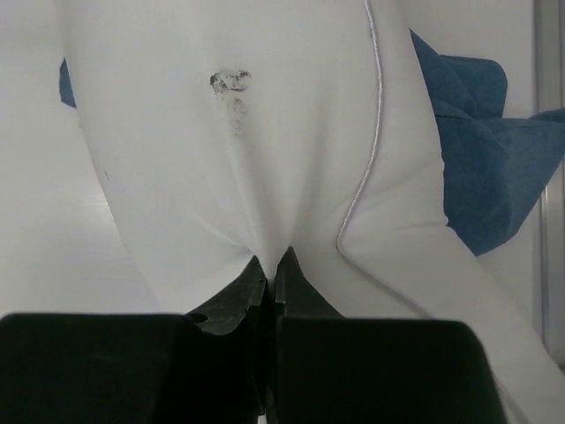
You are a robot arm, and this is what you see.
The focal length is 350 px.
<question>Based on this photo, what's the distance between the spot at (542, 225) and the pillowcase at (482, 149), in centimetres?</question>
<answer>roughly 14.1 cm</answer>
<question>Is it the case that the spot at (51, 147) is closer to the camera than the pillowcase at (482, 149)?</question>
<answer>no</answer>
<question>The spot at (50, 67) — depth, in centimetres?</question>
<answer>roughly 42.8 cm</answer>
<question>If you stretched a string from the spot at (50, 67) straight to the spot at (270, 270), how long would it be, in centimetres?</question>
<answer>roughly 47.4 cm</answer>
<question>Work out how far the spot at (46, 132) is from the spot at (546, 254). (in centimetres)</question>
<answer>roughly 64.1 cm</answer>
